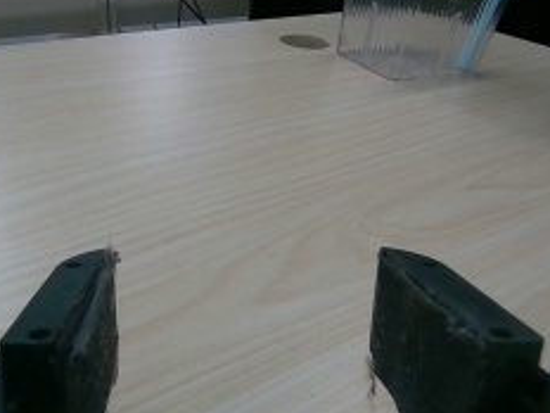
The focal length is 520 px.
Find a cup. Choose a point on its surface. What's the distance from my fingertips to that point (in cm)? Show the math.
Where the fingertips would meet: pixel (250, 283), depth: about 11.4 cm
Cup: pixel (420, 8), depth: about 37.9 cm
Forward = object depth - fingertip depth = 37.9 - 11.4 = 26.5 cm
Right of the fingertips: about 14.9 cm
Down from the fingertips: about -18.6 cm
Straight-line distance = sqrt(forward^2 + right^2 + down^2) = sqrt(26.5^2 + 14.9^2 + (-18.6)^2) = 35.6 cm
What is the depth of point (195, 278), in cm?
20.6
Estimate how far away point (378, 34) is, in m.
0.41
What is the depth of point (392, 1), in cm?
39.4
